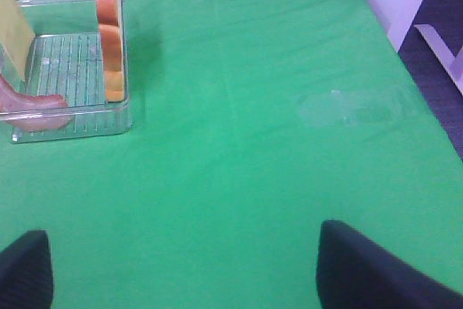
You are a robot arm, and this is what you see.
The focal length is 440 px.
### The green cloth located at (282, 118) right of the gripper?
yes

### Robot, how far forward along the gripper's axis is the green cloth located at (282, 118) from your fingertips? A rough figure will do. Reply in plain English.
Along the gripper's pointing direction, the green cloth located at (282, 118) lies ahead of the fingertips by 0.34 m.

